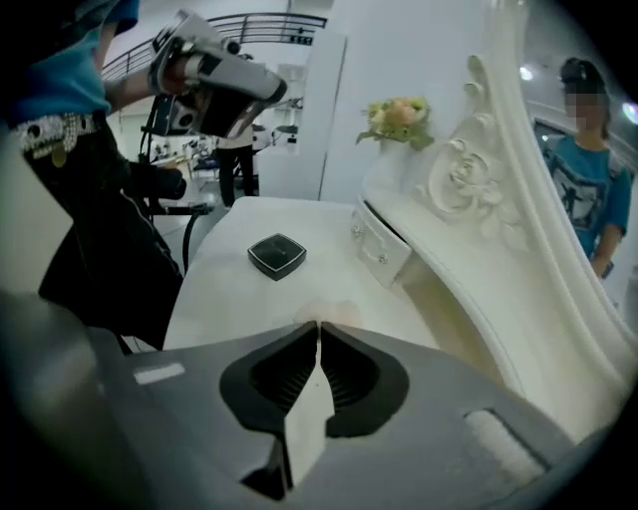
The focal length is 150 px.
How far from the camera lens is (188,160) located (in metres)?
2.30

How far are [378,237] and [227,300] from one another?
8.50 inches

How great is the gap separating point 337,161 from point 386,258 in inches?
47.02

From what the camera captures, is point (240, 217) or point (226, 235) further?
point (240, 217)

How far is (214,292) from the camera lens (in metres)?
0.16

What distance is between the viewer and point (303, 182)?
1.37 meters

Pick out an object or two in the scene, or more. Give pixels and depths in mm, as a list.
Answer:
- vanity table (234, 298): 163 mm
- black compact (277, 256): 204 mm

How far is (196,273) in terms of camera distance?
0.18 m

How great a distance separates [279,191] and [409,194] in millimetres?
1319

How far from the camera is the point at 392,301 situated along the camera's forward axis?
0.20 m

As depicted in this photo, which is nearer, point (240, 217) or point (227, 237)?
point (227, 237)

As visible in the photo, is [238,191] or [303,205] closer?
[303,205]

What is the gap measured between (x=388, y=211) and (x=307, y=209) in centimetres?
21.3

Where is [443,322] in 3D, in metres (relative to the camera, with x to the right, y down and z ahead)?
(0.185, 0.106, 0.173)

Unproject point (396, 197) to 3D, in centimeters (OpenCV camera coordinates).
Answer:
(16.5, -11.3, 28.7)

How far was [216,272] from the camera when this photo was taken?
0.19m

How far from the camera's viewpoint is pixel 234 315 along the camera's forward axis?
0.485 feet

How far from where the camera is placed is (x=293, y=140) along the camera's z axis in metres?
2.07
